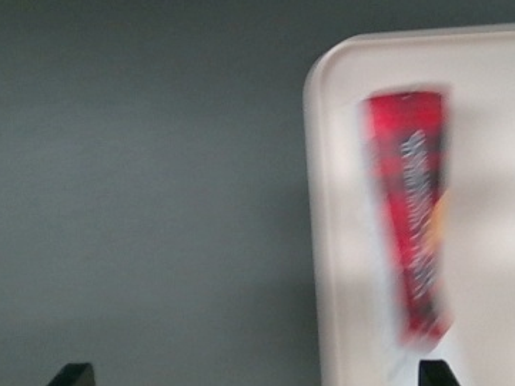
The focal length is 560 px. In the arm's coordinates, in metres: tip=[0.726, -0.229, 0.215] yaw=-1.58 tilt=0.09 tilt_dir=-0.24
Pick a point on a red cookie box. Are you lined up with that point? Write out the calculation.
Red cookie box: at (412, 214)
Spot straight below the gripper: (267, 243)
Error right in the picture ≈ 0.075 m
Error up in the picture ≈ 0.031 m
Picture right, in the arm's axes = (cos(yaw), sin(yaw)) = (cos(-1.58), sin(-1.58)) = (-0.009, -1.000)
Picture up, in the arm's axes = (-sin(yaw), cos(yaw)) = (1.000, -0.009)
Move = error right * picture right + error up * picture up = 0.075 * (-0.009, -1.000) + 0.031 * (1.000, -0.009) = (0.030, -0.075) m
Goal = tip + move = (0.726, -0.229) + (0.030, -0.075) = (0.756, -0.304) m
Length of the move = sqrt(0.030^2 + (-0.075)^2) = 0.081 m
Lined up (within 0.02 m)? 0.081 >= 0.02, so no
